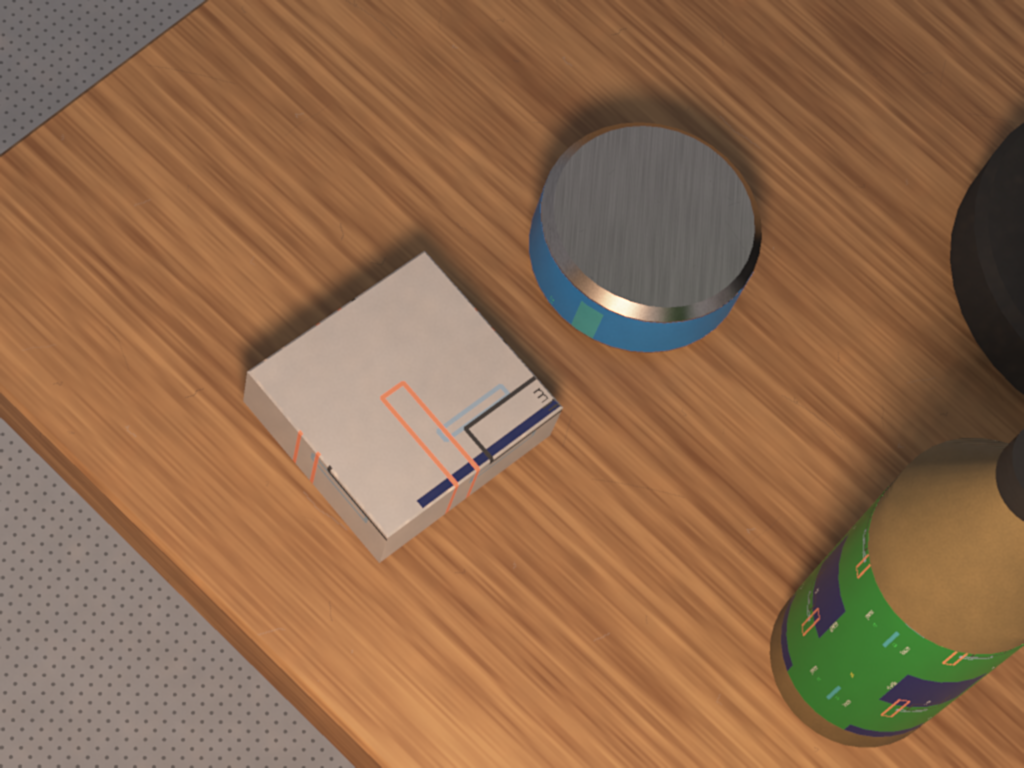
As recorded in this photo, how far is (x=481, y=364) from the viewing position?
779 millimetres

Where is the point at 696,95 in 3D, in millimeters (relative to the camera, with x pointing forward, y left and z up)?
(876, -75, 117)

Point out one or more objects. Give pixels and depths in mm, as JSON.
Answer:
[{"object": "box", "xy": [401, 404], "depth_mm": 767}]

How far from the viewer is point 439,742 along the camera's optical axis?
2.453 ft

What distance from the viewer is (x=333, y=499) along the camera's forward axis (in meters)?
0.770

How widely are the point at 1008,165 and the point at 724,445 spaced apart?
16.1 centimetres

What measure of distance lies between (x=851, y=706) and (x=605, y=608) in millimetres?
96

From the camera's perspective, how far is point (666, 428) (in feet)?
2.664

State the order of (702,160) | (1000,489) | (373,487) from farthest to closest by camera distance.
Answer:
(702,160) → (373,487) → (1000,489)

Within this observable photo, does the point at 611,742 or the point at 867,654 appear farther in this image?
the point at 611,742

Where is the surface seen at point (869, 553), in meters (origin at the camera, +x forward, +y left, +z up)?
(0.679, -0.112, -0.053)

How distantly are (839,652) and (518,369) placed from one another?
0.510 feet

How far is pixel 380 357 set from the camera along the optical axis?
77.4 cm

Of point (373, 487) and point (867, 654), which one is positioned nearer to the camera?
point (867, 654)

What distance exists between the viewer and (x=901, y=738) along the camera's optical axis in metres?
0.773

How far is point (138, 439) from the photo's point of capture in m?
0.775

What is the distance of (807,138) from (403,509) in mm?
247

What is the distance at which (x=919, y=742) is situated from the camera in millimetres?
777
